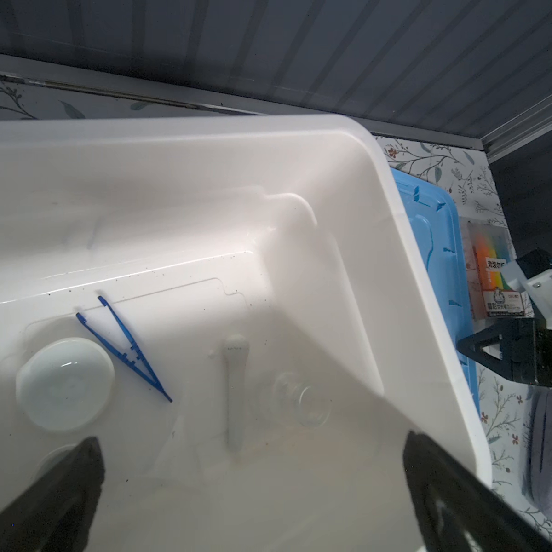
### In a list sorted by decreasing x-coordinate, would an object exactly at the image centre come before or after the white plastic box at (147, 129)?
before

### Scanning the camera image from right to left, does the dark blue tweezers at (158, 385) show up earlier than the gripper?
no

